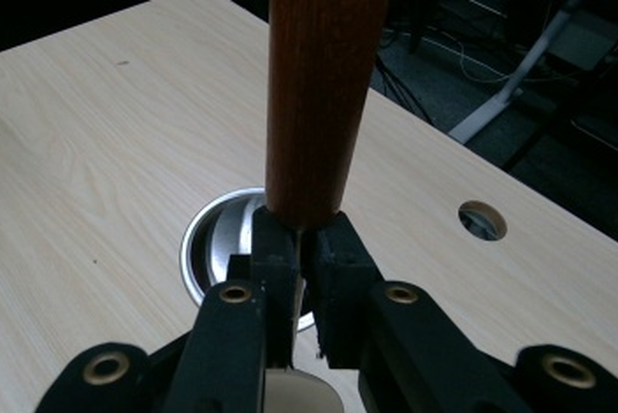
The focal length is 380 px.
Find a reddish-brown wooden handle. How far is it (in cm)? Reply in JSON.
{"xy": [323, 41], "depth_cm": 6.3}
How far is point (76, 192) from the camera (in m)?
0.37
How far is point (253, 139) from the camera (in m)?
0.42
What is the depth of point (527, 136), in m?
1.43
